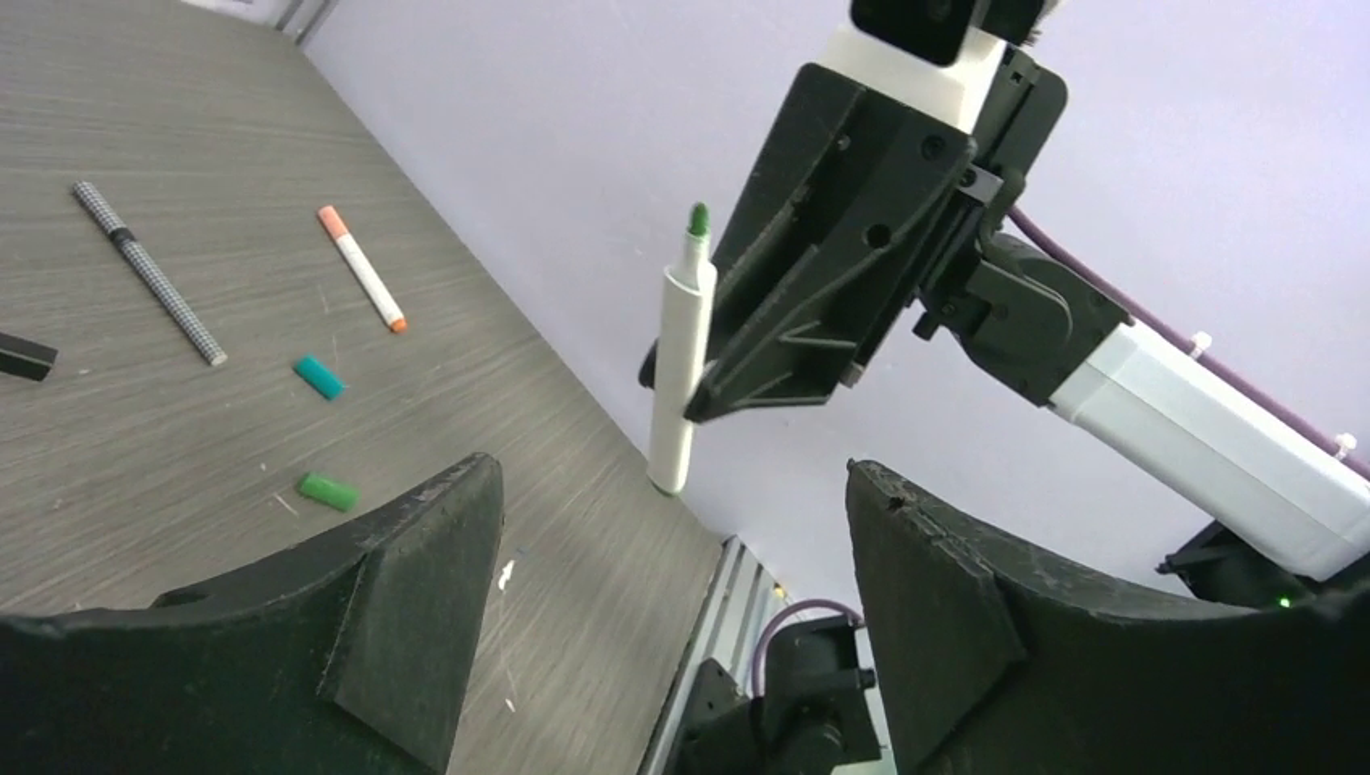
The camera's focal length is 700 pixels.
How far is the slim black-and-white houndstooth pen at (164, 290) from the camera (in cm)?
40.3
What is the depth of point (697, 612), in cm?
62.7
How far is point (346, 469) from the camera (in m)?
0.42
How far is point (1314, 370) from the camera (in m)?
0.60
